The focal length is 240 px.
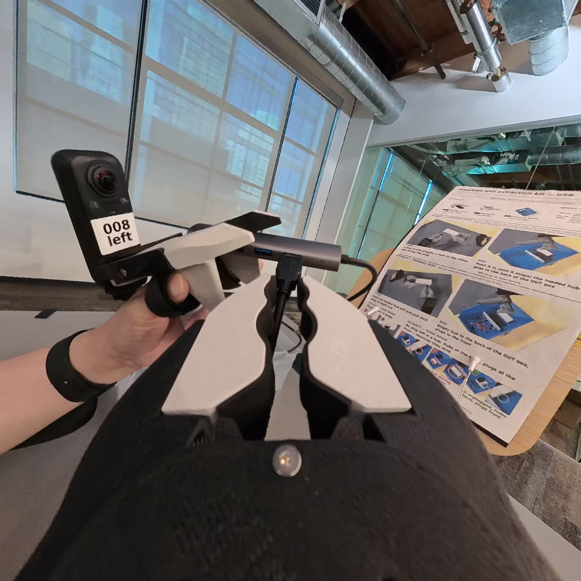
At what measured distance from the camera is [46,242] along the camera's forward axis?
2.103 m

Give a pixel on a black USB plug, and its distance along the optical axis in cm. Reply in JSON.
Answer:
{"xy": [287, 267], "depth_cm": 15.1}

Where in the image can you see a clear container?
(283,355)

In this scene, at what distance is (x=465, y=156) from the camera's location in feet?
11.599

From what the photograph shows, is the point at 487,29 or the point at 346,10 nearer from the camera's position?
the point at 487,29

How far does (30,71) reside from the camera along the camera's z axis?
1.801 metres

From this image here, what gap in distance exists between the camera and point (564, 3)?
1479 millimetres

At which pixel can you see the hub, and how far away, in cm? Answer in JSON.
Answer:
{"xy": [314, 248], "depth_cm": 16.8}

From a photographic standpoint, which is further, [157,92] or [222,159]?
[222,159]

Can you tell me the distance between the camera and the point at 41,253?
6.920ft

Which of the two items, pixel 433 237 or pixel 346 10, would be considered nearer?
pixel 433 237

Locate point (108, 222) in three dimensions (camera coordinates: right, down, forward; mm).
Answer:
(-157, -58, 210)

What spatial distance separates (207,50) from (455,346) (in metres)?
3.271

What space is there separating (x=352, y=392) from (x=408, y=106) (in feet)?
12.515

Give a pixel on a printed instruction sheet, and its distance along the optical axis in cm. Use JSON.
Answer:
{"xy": [471, 283], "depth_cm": 39.5}

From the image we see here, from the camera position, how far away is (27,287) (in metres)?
2.047

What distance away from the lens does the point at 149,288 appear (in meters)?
0.171

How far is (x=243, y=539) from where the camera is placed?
4.0cm

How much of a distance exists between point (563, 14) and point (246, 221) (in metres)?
2.755

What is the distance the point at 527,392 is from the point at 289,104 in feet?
11.700

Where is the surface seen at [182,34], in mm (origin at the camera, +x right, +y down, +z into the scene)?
(-977, -2320, 2208)
